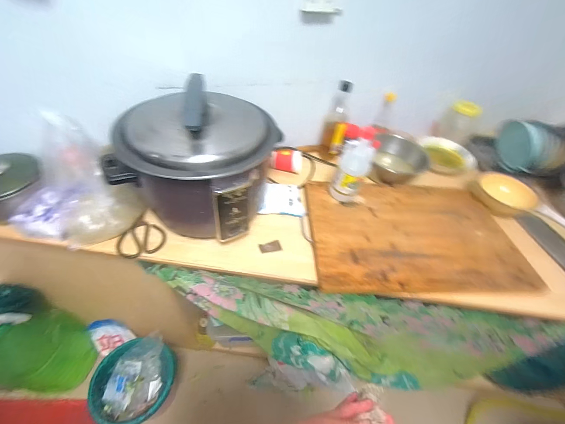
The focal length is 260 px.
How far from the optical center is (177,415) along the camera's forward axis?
3.527 ft

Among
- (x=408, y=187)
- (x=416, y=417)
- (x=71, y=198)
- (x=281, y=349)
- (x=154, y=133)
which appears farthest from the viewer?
(x=416, y=417)

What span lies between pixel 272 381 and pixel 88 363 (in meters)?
0.77

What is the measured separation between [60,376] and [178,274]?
74.8 centimetres

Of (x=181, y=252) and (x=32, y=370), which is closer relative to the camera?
(x=181, y=252)

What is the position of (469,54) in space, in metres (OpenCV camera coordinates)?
(1.113, -0.933, 1.529)

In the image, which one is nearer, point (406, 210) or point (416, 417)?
point (406, 210)

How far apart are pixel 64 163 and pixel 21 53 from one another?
303mm

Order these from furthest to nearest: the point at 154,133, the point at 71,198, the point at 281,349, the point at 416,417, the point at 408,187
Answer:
the point at 416,417
the point at 408,187
the point at 281,349
the point at 71,198
the point at 154,133

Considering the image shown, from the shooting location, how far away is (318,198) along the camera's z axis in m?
0.76

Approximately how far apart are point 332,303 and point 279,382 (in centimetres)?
65.5

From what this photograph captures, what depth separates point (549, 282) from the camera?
2.102ft

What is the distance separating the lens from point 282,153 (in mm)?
846

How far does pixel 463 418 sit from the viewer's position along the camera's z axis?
1094 mm

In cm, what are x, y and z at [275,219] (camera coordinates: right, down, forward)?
(-1.8, 2.0, 72.5)

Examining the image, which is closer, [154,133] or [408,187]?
[154,133]

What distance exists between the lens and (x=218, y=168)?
1.689 feet

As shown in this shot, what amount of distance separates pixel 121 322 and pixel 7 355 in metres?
0.34

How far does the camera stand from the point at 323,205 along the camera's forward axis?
741 millimetres

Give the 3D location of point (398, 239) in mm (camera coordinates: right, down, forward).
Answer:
(310, 74, 688)

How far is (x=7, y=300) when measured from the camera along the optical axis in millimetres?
801

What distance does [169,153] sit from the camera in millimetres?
498

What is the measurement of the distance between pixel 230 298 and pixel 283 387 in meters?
0.66
